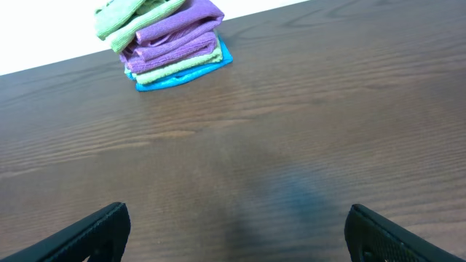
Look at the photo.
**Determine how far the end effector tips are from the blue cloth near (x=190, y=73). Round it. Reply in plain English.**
Distance from the fingertips to the blue cloth near (x=190, y=73): 34 centimetres.

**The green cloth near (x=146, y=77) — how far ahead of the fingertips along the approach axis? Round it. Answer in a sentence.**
Along where the gripper points, the separation between its tips and the green cloth near (x=146, y=77) is 31 centimetres.

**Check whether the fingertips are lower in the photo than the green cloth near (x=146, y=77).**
Yes.

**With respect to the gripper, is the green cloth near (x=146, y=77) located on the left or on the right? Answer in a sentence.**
In the photo, the green cloth near (x=146, y=77) is found to the left of the gripper.

